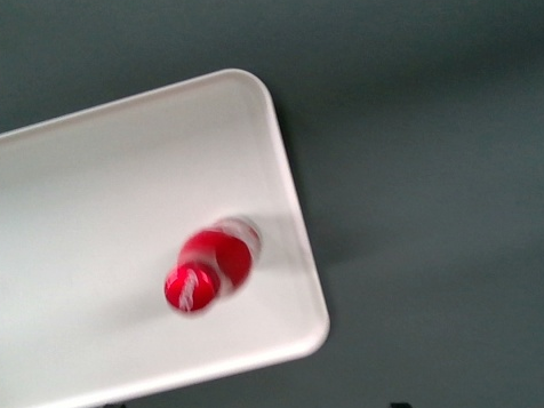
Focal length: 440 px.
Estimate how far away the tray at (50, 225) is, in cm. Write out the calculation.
Actual size ≈ 26.4 cm
Opposite edges: (68, 116), (142, 394)
Apparent size = sqrt((142 - 68)^2 + (394 - 116)^2) = 288 px
Distance from the camera = focal length * actual size / apparent size = 440 * 26.4 / 288 = 40.3 cm
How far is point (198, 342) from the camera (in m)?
0.415
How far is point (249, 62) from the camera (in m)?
0.376
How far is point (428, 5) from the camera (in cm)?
36.8
